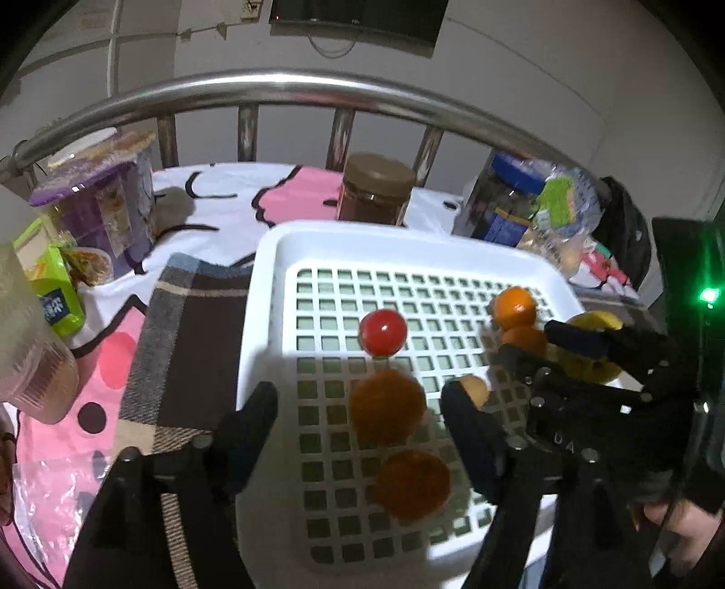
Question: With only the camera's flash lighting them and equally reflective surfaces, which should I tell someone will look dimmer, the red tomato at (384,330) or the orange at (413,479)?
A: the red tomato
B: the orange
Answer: A

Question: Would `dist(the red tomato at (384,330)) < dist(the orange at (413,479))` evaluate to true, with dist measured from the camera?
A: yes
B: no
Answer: B

